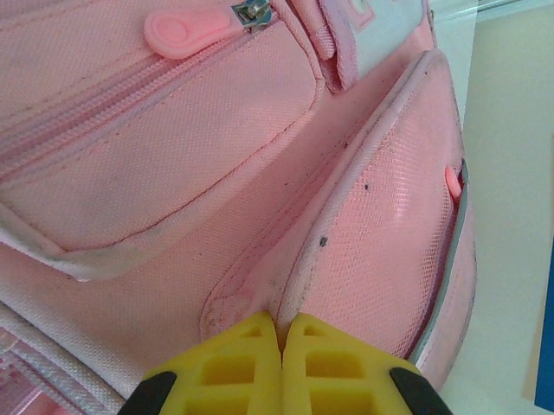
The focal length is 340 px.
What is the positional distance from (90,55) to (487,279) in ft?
2.052

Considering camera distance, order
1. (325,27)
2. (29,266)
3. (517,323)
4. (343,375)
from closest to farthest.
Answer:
(343,375) → (29,266) → (325,27) → (517,323)

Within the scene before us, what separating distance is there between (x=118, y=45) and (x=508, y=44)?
2.225ft

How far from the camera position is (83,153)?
9.9cm

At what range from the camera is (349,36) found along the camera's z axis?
6.15 inches

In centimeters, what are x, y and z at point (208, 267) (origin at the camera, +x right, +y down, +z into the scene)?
(-2.5, 2.2, 12.4)

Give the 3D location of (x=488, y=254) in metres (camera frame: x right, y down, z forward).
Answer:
(0.347, 0.078, 0.555)

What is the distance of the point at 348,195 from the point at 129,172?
7.2 centimetres

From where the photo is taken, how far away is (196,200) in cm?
11.8

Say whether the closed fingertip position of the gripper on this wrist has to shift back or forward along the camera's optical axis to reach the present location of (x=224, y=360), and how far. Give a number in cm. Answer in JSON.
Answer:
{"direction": "back", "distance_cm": 2.3}

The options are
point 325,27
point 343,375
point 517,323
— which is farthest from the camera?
point 517,323

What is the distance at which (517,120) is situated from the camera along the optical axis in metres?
0.550

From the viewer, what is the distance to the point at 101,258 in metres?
0.102

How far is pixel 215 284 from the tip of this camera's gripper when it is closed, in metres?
0.040

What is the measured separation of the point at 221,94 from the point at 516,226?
57.9 centimetres

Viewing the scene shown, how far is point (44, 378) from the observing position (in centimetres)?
9.7

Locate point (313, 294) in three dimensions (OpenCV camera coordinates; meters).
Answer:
(0.011, 0.026, 0.102)

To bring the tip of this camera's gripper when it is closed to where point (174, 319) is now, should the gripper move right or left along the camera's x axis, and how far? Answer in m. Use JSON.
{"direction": "left", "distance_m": 0.037}

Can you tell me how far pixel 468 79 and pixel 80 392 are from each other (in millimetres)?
701

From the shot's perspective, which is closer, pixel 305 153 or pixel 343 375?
pixel 343 375

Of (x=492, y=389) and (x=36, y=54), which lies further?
(x=492, y=389)

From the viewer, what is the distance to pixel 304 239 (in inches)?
4.10

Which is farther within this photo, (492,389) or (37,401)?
(492,389)

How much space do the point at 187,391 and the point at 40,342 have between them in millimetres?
66

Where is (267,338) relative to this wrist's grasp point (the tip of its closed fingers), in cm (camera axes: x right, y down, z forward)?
(-0.4, -0.5, -1.7)

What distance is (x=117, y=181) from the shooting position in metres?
0.103

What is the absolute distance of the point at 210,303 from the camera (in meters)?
0.122
